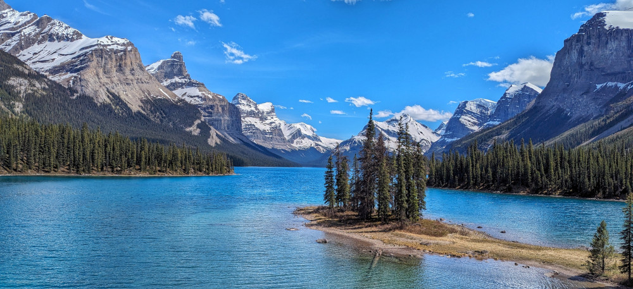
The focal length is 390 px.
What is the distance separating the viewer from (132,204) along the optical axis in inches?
3095

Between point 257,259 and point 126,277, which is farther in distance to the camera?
point 257,259

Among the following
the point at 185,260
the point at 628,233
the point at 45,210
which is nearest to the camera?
the point at 628,233

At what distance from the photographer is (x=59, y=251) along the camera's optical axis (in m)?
39.7

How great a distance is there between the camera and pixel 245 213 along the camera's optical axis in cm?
7438

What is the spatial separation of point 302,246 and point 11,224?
3941 centimetres

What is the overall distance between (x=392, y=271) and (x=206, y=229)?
29713 millimetres

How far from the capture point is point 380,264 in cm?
3950

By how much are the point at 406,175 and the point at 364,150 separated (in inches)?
315

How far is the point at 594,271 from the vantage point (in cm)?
3566

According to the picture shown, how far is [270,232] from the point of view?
55094mm

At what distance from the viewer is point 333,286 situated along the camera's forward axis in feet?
107

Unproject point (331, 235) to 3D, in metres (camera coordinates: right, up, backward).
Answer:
(2.11, -12.95, -55.47)

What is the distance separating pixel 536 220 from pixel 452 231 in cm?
2848

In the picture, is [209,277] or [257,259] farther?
[257,259]

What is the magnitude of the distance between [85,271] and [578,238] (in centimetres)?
6380

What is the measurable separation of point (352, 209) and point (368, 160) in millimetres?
15159

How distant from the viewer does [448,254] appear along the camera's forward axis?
44969 mm

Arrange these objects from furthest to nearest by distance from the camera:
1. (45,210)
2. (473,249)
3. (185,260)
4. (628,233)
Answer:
(45,210), (473,249), (185,260), (628,233)

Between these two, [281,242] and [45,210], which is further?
[45,210]

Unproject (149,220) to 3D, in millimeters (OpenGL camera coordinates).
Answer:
(-26015, -11847, -60906)

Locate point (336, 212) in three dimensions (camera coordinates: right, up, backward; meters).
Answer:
(3.81, -12.95, -74.69)

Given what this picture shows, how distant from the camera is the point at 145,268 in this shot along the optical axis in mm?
35281
